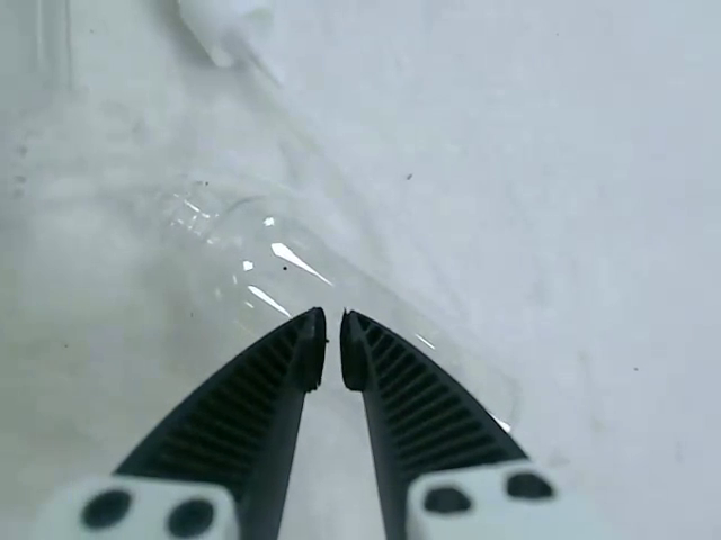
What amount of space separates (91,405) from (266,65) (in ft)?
0.390

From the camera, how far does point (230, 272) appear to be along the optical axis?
16.0 centimetres

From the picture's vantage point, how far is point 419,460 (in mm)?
89

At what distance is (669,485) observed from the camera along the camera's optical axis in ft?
0.643

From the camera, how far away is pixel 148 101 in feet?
0.512

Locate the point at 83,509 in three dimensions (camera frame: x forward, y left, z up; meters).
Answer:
(0.072, 0.041, -0.034)

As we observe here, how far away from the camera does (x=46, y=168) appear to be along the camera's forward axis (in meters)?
0.151

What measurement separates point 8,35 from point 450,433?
15.9 centimetres

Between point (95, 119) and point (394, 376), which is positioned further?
point (95, 119)

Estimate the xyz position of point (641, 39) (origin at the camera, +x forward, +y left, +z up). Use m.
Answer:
(0.186, -0.099, 0.084)

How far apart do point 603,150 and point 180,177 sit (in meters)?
0.147

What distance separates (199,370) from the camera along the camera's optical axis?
0.160 m

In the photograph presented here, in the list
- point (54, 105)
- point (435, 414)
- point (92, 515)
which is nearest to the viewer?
point (92, 515)

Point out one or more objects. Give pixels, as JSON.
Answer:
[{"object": "clear bottle", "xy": [265, 264]}]

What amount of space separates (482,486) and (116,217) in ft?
0.429

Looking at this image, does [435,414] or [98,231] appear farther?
[98,231]

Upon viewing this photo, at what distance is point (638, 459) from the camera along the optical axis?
193mm

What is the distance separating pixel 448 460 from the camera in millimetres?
89
